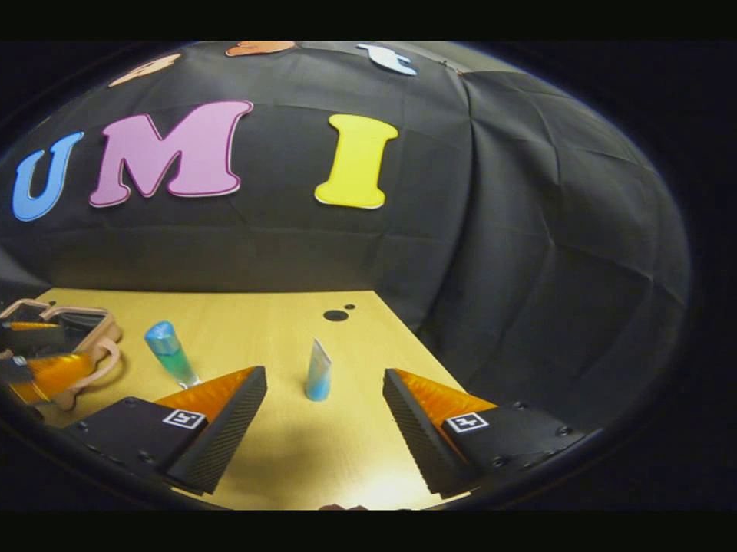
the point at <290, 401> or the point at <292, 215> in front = The point at <290, 401>
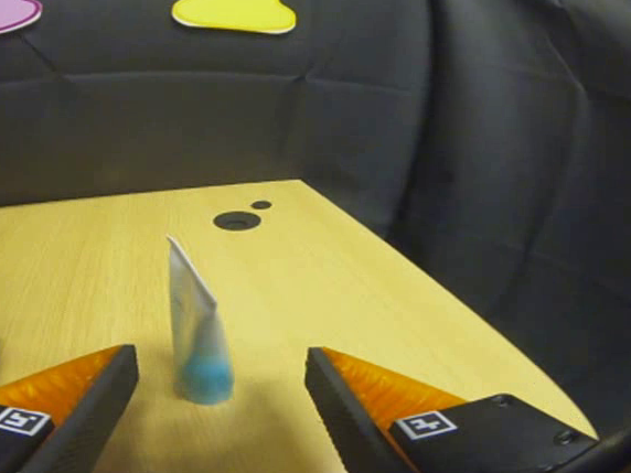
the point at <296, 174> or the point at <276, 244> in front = The point at <276, 244>
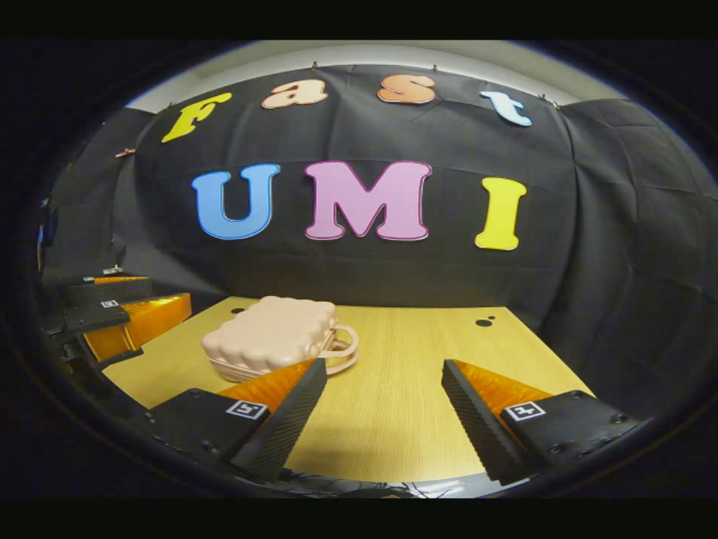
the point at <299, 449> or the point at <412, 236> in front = The point at <299, 449>
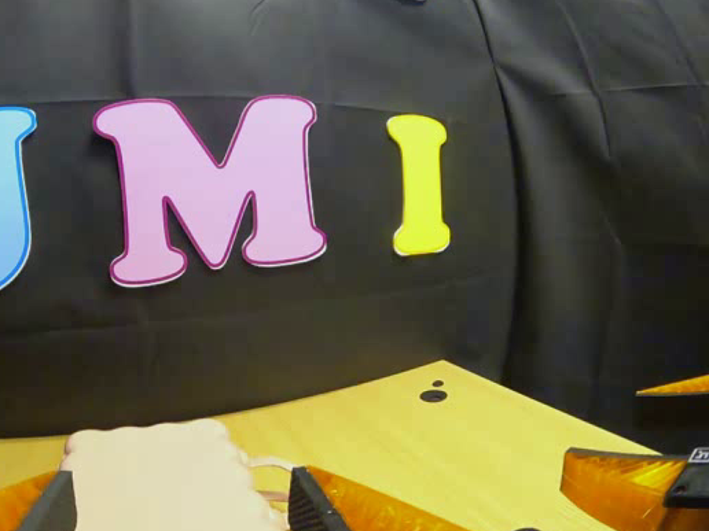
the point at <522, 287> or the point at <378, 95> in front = The point at <378, 95>
